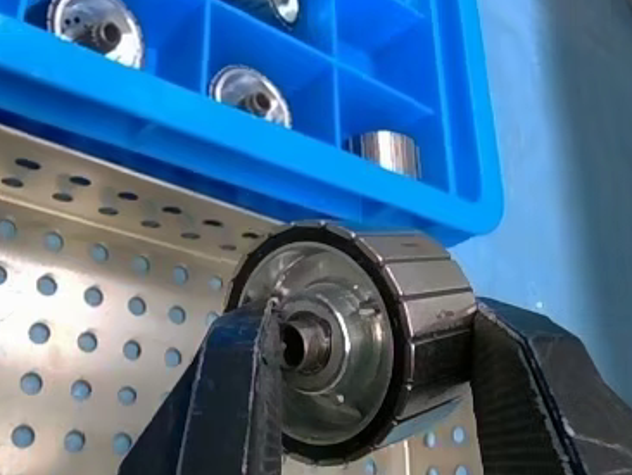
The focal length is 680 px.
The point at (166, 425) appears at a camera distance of 2.7 inches.
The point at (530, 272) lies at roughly 14.7 inches from the camera.
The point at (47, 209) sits 8.0 inches from the camera.
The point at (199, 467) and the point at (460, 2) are 11.0 inches apart.
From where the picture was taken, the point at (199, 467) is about 2.5 inches away.
